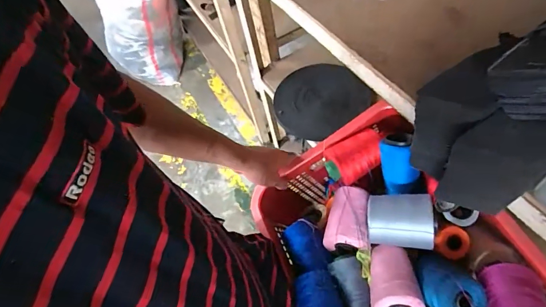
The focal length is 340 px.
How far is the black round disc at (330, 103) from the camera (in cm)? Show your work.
Edges: (281, 126), (354, 74)
Physical span ≈ 28.9 cm
Span in pixels = sqrt((354 - 281)^2 + (126 - 74)^2) = 90 px
Depth = focal length * physical span / span in pixels = 340 * 28.9 / 90 = 109.2 cm
